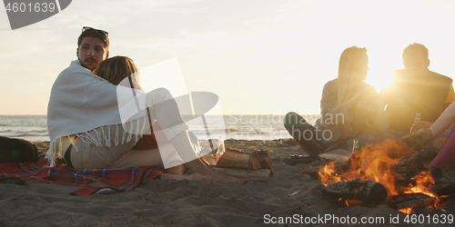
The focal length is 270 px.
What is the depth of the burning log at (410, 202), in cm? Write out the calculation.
Endpoints: (386, 202), (435, 199)
Actual size: about 33.0 cm
Apparent size = sqrt((435 - 386)^2 + (202 - 199)^2) = 49 px
Distance = focal length * actual size / apparent size = 270 * 33.0 / 49 = 181.8 cm
